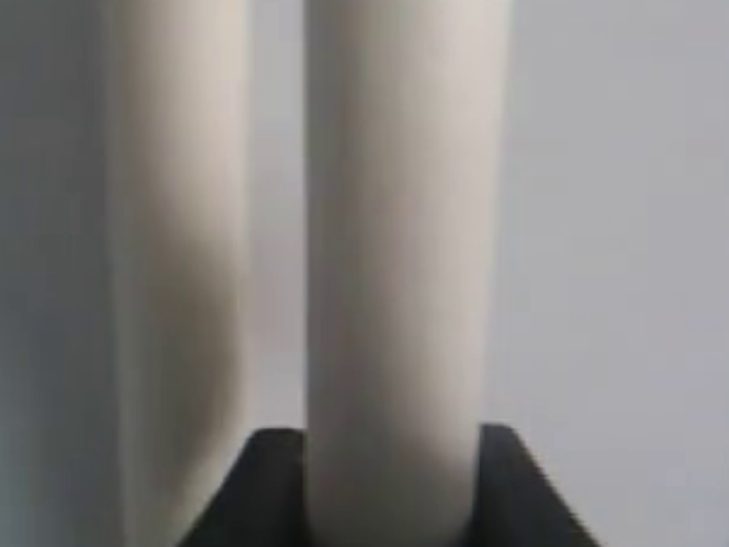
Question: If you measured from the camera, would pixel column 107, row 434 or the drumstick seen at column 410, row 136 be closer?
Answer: The drumstick seen at column 410, row 136

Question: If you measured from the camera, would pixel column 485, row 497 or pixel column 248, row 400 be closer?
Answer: Pixel column 485, row 497

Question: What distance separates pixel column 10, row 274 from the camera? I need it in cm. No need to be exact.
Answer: 14 centimeters

